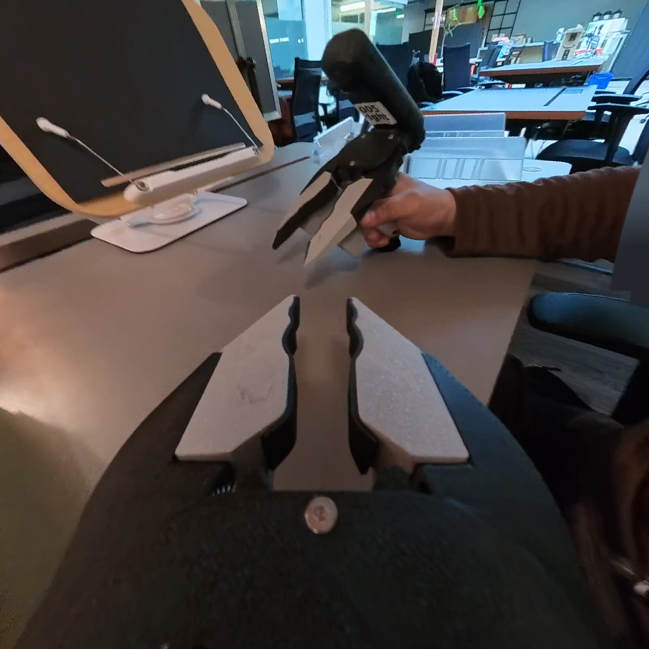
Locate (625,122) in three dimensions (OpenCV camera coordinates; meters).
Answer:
(1.523, -1.020, 1.378)

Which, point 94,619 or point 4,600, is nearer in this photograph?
point 94,619

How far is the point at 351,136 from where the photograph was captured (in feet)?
1.76

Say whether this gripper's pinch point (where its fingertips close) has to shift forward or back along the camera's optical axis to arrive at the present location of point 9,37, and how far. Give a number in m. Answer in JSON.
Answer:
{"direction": "forward", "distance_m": 0.109}

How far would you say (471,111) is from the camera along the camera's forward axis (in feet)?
4.54

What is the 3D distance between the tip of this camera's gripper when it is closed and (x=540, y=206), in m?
0.30

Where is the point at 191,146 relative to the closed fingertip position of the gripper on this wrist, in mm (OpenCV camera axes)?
(-181, -227, 218)

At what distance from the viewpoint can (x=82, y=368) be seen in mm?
238

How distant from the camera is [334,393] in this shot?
206 mm

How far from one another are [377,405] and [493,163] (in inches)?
17.58

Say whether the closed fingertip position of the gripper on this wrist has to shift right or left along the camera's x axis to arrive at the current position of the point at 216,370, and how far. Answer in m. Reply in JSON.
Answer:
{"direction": "left", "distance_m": 0.034}

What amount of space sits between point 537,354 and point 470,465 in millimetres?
1415

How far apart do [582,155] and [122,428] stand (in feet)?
7.75

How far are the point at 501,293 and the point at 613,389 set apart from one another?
3.967 feet

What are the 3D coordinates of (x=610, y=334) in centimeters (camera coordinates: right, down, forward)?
(33.0, 1.2, 31.4)

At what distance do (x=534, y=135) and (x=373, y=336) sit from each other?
2066 millimetres

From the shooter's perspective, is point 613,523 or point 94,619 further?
point 613,523

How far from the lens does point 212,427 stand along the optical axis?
0.228ft

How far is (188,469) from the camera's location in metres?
0.06

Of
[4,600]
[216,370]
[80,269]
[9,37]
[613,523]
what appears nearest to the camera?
[216,370]

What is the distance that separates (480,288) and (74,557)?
1.073 ft

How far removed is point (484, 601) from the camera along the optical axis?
0.04 m

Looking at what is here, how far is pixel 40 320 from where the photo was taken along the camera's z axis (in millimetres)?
292

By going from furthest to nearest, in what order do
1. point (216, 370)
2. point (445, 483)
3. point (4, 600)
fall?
point (4, 600) > point (216, 370) > point (445, 483)

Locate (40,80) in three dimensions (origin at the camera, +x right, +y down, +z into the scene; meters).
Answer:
(-0.285, -0.245, 0.273)

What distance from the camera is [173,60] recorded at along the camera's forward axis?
36.7cm

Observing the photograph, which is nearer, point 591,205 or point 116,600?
point 116,600
